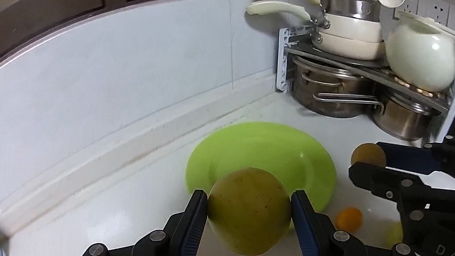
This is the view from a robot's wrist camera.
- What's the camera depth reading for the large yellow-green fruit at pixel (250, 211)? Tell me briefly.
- 102 mm.
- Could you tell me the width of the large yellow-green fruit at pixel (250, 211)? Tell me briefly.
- Maybe 44 mm.
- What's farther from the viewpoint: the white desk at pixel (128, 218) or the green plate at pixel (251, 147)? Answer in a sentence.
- The green plate is deeper.
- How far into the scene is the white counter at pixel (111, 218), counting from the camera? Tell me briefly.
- Approximately 253 mm.
